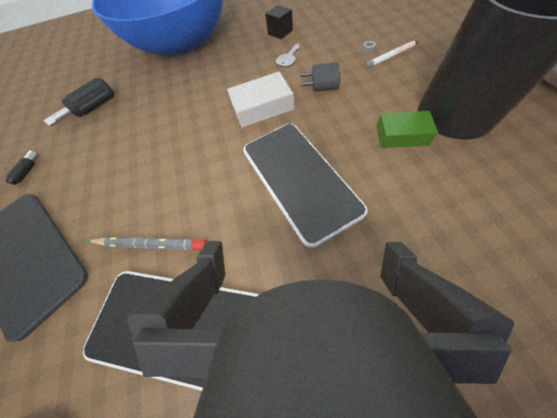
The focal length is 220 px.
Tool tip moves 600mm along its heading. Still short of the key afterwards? Nope
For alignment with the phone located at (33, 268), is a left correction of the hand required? Yep
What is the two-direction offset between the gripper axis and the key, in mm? Left 7mm, then up 171mm
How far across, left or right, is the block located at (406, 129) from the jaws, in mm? Right 115mm
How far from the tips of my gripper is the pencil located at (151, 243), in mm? Approx. 160mm
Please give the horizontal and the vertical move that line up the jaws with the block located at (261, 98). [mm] Left 39mm, then up 105mm
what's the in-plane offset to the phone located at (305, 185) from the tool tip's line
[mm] Right 10mm, then up 16mm
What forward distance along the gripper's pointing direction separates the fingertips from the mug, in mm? Approx. 102mm
